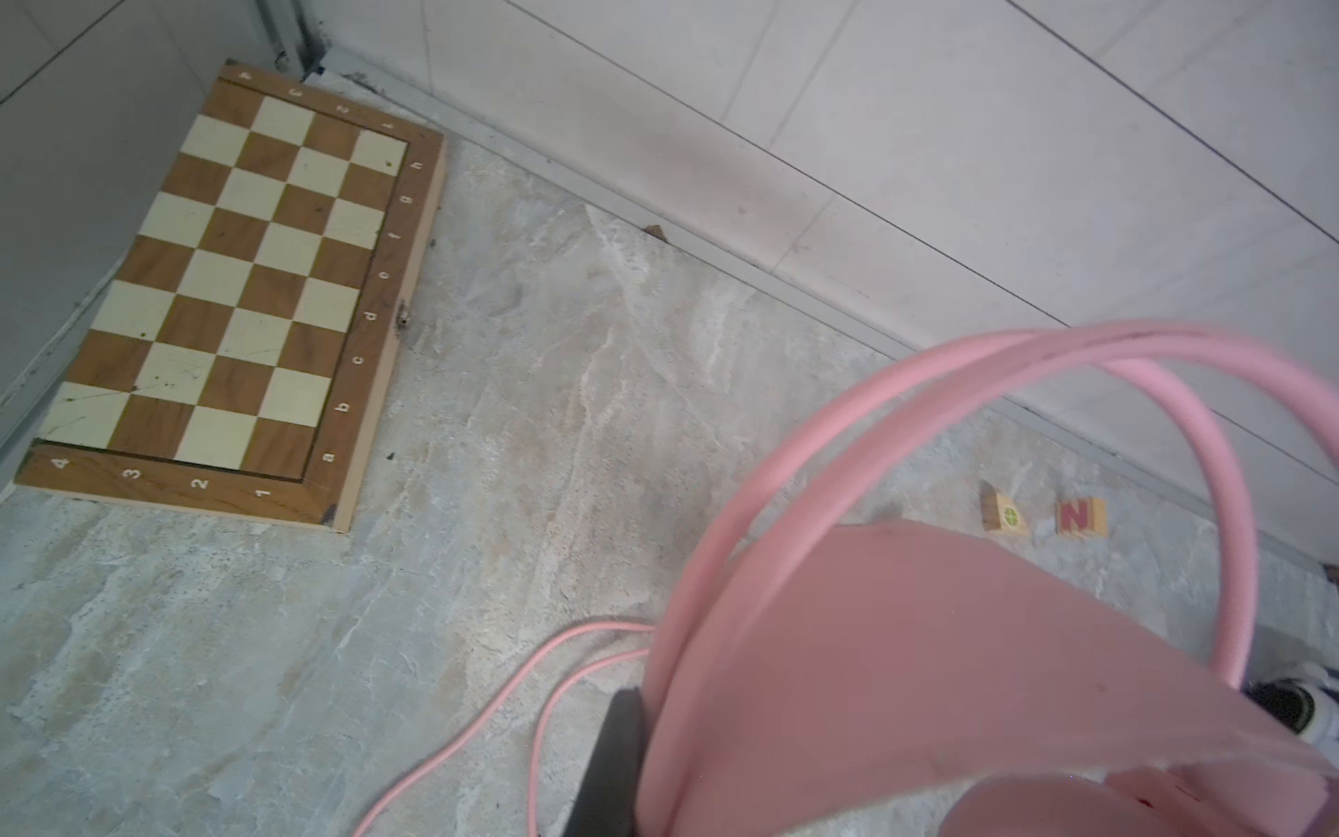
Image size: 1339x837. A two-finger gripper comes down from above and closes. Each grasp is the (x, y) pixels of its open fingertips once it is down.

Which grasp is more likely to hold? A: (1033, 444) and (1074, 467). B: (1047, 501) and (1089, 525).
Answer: B

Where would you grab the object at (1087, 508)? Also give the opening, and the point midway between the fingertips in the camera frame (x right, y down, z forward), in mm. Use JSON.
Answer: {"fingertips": [[1061, 480], [1087, 560]], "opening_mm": 67, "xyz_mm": [384, 62, 420]}

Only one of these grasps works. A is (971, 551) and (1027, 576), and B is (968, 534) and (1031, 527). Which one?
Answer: B

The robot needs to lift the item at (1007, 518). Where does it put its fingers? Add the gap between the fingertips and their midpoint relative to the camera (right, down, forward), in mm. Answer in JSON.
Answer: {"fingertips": [[986, 479], [1008, 550]], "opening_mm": 57, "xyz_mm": [300, 55, 399]}

